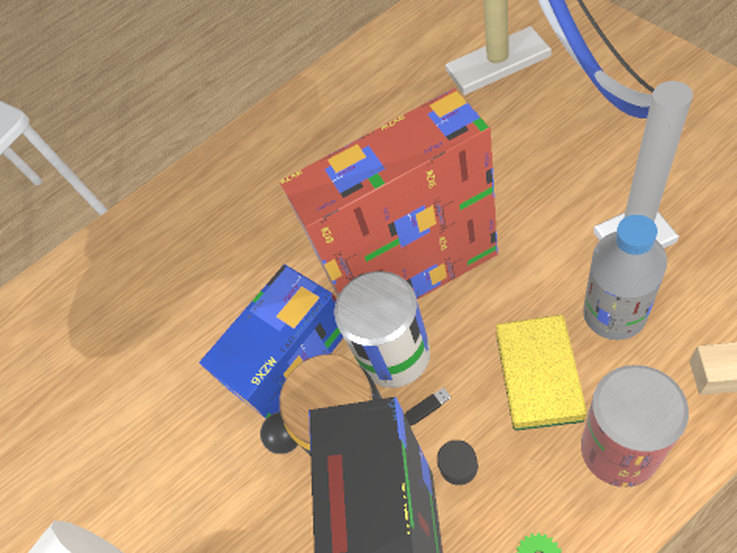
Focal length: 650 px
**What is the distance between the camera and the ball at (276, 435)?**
60.7 cm

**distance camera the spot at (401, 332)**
55.8 cm

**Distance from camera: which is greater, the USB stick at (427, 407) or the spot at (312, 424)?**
the USB stick at (427, 407)

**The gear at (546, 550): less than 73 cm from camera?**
yes

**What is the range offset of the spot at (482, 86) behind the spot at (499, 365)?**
18.5 cm

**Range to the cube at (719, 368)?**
56.1 cm

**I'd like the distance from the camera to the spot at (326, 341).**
66.1 cm

